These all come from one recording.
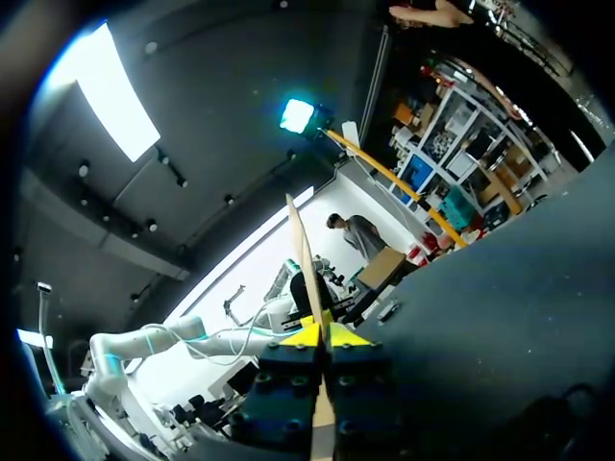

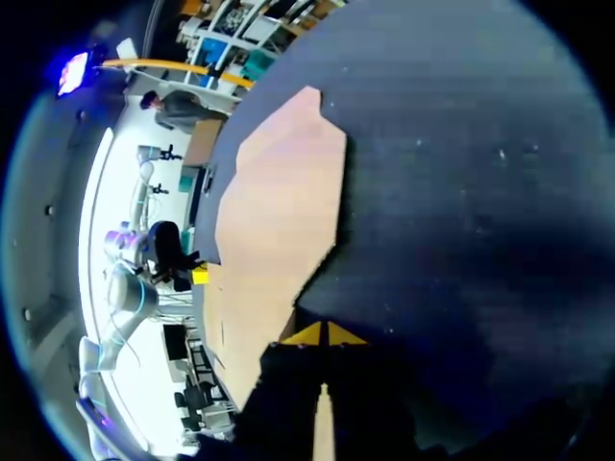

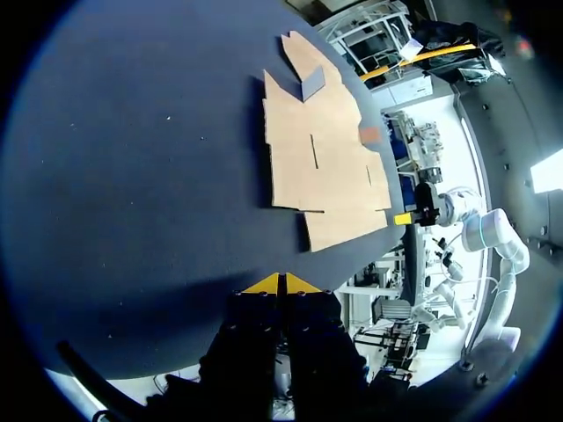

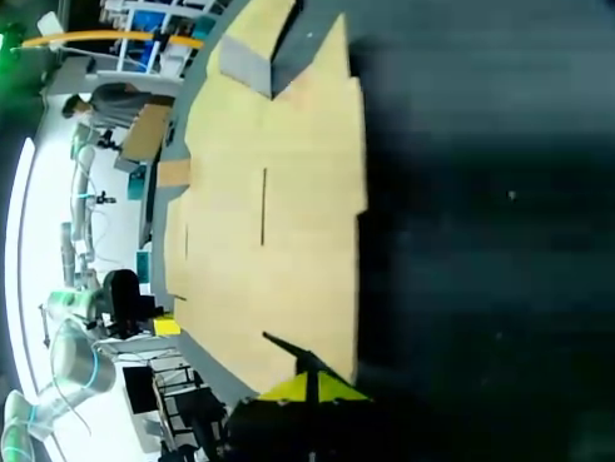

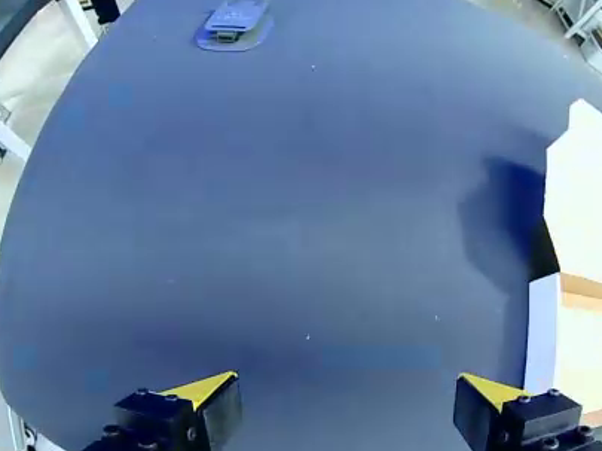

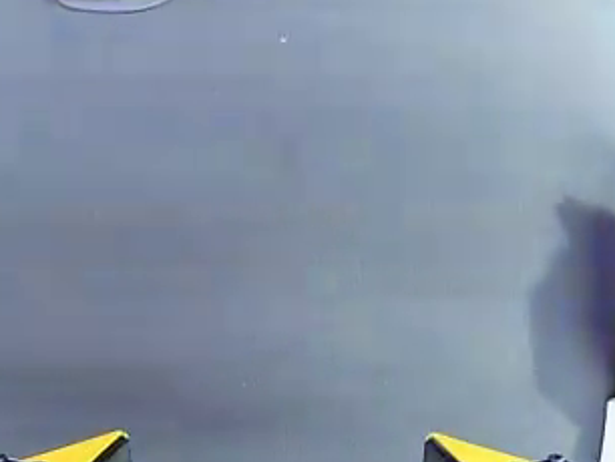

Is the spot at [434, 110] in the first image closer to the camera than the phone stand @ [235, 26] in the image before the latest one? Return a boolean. false
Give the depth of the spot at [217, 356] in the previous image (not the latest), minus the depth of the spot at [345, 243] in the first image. -3.3 metres
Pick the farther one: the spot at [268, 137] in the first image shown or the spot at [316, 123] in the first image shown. the spot at [268, 137] in the first image shown
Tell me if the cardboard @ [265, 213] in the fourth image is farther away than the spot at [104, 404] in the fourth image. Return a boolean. false
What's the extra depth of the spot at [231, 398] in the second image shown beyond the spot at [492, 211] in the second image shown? 0.2 metres
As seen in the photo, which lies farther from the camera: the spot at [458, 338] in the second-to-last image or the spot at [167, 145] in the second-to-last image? the spot at [167, 145] in the second-to-last image
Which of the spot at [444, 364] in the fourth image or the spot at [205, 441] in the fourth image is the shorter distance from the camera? the spot at [444, 364] in the fourth image
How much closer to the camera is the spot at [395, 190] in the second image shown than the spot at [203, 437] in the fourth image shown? 1.7 metres
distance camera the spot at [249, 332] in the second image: 0.2 metres
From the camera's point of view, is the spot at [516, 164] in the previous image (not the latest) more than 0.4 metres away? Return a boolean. false
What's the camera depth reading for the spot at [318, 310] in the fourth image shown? 0.1 metres
